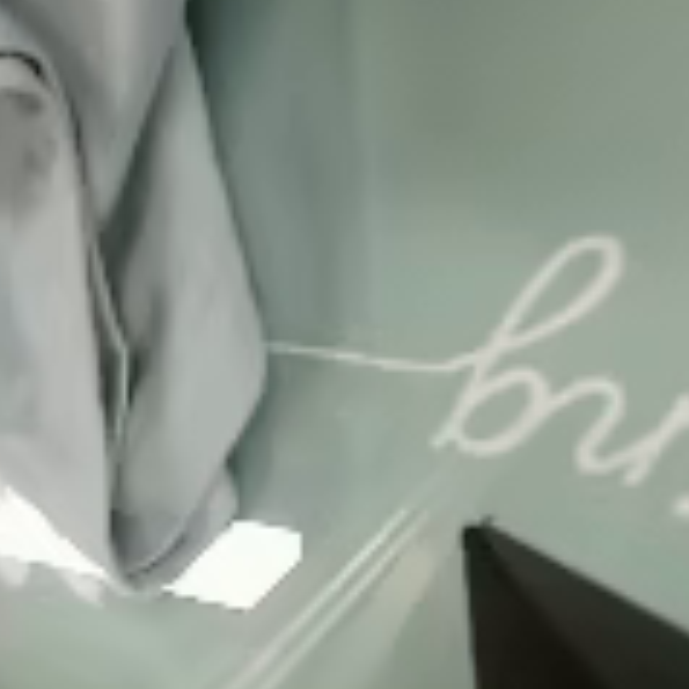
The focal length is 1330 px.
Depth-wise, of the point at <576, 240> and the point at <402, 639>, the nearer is the point at <576, 240>.
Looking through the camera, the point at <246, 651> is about 264 mm away.
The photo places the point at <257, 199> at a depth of 226 mm.
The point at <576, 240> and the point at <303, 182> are 46 mm apart.
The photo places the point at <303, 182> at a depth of 220 mm.
